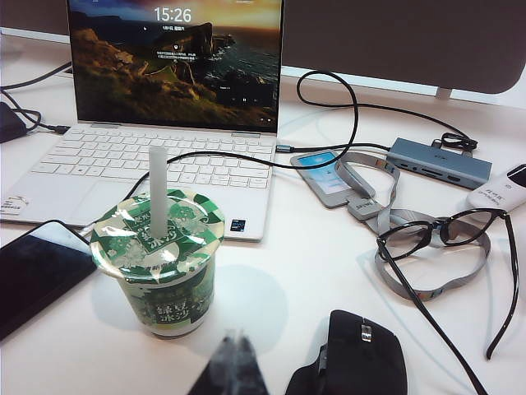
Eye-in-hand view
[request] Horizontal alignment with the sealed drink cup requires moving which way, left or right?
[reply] Left
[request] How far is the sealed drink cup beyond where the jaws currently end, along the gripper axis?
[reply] 11.6 cm
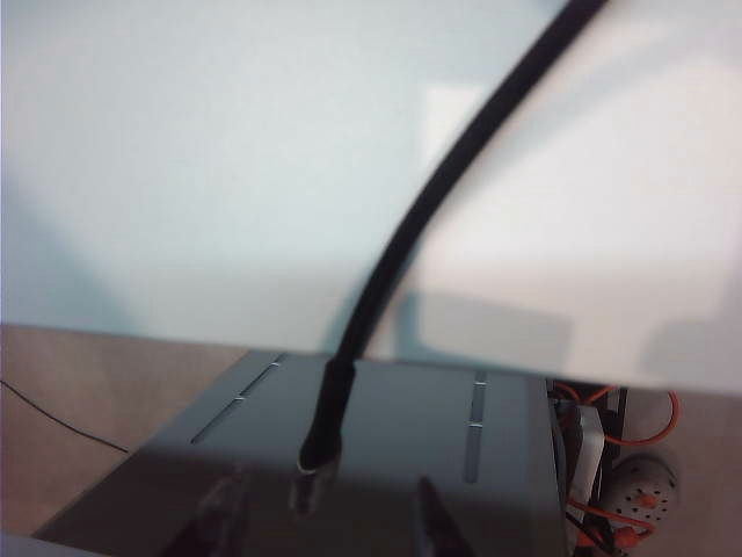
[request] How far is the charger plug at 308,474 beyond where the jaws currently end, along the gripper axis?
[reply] 0.8 cm
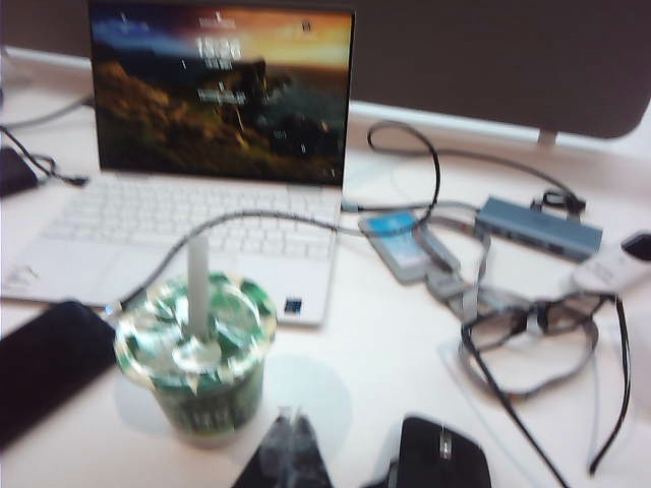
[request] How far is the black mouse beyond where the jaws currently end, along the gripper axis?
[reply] 10.6 cm
